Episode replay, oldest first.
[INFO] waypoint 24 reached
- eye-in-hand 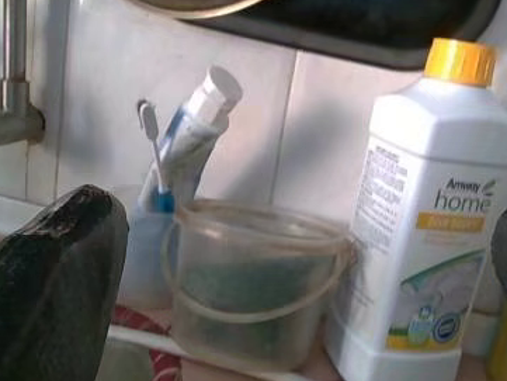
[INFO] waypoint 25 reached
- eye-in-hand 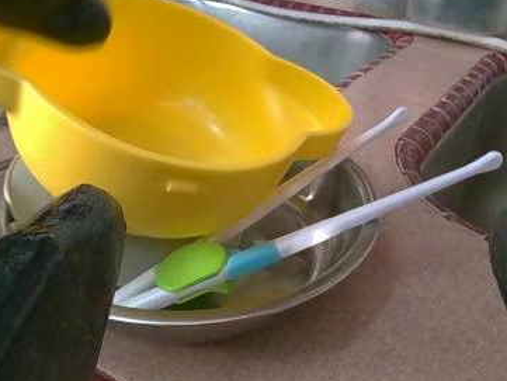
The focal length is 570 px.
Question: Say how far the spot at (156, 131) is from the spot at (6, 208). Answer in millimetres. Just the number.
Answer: 70

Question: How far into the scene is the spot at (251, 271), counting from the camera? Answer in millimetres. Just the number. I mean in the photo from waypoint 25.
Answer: 196

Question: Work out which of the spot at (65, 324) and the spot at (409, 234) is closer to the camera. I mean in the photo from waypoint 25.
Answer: spot at (65, 324)

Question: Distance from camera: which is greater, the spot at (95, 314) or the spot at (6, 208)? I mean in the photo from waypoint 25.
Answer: spot at (6, 208)

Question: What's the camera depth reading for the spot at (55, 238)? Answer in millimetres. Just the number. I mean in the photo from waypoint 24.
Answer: 77

